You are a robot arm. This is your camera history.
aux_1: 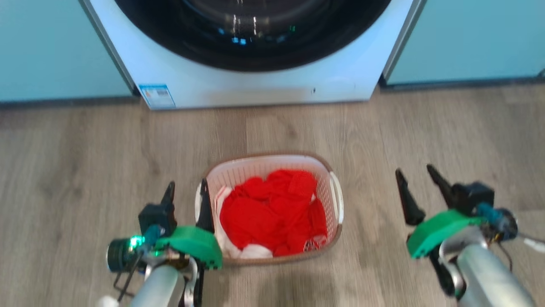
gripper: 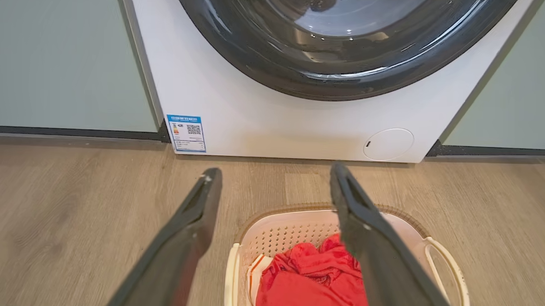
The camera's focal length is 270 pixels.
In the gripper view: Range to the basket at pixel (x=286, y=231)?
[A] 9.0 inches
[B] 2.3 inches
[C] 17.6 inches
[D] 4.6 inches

C

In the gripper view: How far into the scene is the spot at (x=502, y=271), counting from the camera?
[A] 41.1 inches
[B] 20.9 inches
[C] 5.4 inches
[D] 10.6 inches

B

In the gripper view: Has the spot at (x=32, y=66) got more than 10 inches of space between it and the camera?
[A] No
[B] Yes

B

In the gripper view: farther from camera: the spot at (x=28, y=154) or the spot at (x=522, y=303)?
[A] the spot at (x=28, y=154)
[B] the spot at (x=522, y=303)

A

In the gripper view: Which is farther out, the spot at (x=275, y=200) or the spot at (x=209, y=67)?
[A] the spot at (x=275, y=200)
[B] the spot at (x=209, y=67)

A

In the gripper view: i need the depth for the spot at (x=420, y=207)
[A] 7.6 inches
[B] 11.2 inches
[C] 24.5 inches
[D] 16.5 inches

C

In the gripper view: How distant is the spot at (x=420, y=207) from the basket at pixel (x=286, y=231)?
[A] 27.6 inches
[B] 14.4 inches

B

